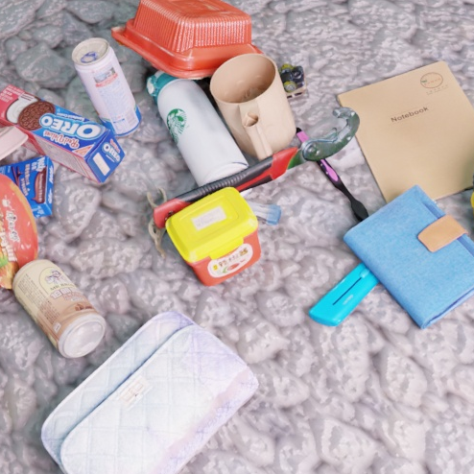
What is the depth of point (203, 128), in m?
1.073
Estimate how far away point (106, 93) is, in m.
1.119
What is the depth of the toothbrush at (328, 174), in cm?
105.4
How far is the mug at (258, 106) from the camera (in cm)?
107.0
